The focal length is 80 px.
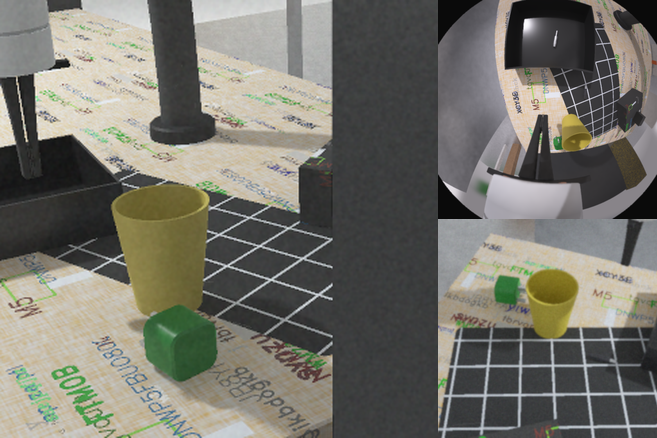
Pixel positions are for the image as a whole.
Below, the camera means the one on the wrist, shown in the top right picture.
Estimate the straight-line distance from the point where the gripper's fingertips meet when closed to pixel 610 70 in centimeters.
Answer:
24.2

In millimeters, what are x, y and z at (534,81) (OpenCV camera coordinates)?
(-34, -73, 194)

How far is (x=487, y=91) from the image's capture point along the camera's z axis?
1.458 ft

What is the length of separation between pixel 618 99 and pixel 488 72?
30.87 inches

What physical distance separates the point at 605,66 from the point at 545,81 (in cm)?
18.6

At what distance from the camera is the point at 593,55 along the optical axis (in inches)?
4.54

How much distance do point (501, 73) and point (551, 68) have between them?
13.9 centimetres

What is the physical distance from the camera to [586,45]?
5.16 inches

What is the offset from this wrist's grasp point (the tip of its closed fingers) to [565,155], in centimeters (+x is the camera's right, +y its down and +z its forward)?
(17.1, 40.1, 49.6)

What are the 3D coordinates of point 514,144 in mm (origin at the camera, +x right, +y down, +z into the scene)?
(-672, 712, 1404)

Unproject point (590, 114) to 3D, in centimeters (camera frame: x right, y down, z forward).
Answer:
(14.3, 1.5, 24.0)

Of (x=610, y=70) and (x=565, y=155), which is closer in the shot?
(x=610, y=70)

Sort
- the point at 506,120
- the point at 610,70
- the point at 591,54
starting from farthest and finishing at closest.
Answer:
the point at 506,120, the point at 610,70, the point at 591,54

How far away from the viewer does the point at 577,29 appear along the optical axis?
0.379ft

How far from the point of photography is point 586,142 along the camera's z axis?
188 mm

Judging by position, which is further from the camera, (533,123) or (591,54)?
(533,123)

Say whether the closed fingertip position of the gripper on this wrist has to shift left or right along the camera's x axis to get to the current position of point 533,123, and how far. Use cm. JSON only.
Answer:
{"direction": "left", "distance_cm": 4.1}

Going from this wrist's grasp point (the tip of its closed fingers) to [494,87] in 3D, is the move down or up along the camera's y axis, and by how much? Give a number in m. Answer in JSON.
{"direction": "up", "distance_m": 0.191}

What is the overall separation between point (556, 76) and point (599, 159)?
76.7cm

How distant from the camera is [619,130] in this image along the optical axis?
0.950 ft

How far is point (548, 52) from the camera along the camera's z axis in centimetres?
15.3

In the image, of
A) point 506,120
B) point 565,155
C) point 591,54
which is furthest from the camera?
point 506,120

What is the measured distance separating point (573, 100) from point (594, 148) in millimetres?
691

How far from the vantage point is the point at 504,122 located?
3.788ft

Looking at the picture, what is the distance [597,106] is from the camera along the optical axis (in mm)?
225

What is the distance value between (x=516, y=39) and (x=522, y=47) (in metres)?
0.032

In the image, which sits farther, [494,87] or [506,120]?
[506,120]
